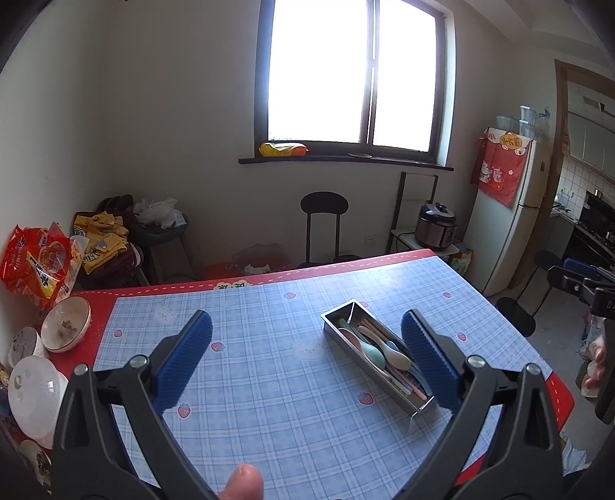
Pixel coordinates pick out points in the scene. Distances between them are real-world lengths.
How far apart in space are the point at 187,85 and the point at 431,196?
1.814 metres

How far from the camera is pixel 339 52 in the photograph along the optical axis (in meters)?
1.077

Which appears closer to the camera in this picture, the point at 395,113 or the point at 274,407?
the point at 274,407

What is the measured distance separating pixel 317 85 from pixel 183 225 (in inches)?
42.76

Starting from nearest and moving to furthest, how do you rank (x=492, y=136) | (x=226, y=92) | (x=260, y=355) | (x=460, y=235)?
(x=260, y=355) < (x=226, y=92) < (x=492, y=136) < (x=460, y=235)

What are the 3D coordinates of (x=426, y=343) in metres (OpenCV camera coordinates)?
(0.049, 0.039, 0.082)

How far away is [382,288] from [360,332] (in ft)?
0.600

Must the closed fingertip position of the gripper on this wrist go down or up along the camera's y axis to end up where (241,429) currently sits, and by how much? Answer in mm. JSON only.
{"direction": "down", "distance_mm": 264}

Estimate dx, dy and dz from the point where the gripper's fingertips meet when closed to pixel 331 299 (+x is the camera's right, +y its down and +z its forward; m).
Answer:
(0.063, 0.097, 0.464)

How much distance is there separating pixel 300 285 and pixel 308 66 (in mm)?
1244

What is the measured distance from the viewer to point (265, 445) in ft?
0.899

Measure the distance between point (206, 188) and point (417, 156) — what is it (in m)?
1.523

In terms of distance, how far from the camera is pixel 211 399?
13.13 inches

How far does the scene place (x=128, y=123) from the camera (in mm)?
831

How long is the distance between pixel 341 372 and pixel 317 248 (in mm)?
1142

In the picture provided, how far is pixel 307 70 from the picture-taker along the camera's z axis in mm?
1101

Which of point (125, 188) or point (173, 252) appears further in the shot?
point (173, 252)

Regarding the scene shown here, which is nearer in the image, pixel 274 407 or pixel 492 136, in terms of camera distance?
pixel 274 407

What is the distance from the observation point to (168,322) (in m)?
0.475

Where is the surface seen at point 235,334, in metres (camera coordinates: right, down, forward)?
(-0.156, 0.189, 0.477)

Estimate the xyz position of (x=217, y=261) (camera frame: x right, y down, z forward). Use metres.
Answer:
(-0.540, 0.085, 1.359)

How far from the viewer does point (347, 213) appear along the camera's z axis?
1.512 meters

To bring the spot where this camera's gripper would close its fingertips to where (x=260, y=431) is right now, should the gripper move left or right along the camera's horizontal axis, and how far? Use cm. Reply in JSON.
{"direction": "left", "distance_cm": 7.7}

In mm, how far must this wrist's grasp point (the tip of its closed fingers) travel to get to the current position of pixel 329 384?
338

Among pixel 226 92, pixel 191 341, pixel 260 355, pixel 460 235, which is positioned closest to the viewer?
pixel 191 341

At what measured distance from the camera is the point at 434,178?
1.591 m

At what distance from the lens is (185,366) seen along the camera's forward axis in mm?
78
